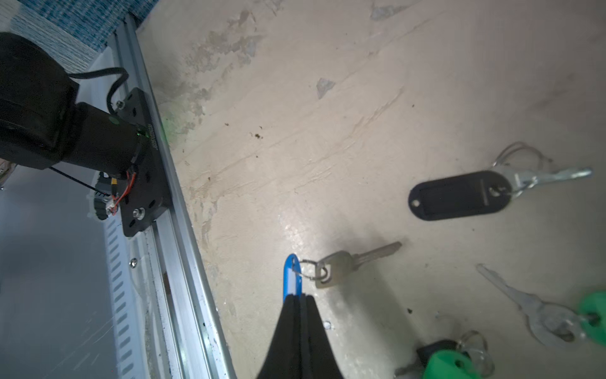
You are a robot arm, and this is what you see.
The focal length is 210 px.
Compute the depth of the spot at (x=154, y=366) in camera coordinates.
Estimated at 19.0 centimeters.
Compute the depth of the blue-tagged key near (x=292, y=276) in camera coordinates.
Estimated at 10.4 centimeters.
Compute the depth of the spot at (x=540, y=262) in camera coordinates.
Estimated at 10.5 centimeters.
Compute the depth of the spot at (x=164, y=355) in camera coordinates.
Estimated at 19.0 centimeters.
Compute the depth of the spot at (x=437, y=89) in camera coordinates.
Estimated at 14.3 centimeters.
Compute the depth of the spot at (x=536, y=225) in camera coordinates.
Estimated at 10.8 centimeters.
